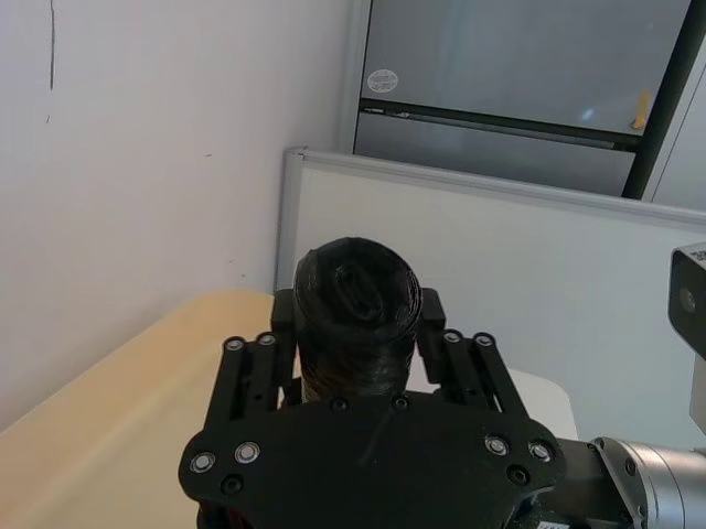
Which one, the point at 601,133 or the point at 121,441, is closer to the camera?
the point at 121,441

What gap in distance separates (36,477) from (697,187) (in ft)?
4.23

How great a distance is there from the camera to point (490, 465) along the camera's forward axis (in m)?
0.11

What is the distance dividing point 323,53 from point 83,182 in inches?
20.73

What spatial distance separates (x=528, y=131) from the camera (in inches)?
42.90

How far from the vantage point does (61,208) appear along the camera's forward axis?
36.6 centimetres

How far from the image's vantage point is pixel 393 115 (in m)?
1.15

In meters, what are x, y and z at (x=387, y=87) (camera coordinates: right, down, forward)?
(0.093, -0.464, 1.121)

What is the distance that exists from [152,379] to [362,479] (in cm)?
46.1

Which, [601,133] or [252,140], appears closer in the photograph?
[252,140]

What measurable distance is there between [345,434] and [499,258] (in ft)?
2.14

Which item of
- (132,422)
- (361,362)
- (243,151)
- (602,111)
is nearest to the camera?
(361,362)

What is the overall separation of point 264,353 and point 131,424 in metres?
0.39

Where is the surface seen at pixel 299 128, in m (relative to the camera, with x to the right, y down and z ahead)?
(-0.090, -0.238, 0.748)

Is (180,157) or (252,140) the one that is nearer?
(180,157)

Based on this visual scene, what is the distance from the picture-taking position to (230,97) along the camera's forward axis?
0.54m

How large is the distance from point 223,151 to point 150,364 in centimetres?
27.6

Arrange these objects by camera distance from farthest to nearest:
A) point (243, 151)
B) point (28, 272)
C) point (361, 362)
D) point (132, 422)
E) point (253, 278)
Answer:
point (253, 278) > point (243, 151) > point (132, 422) > point (28, 272) > point (361, 362)

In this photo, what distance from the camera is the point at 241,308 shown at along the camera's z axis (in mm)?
578

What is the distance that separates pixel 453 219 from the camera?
2.363 ft

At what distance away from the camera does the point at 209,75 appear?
49.1cm

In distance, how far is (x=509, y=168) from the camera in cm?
113.1

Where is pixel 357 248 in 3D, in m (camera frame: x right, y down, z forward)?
(0.002, -0.007, 0.166)
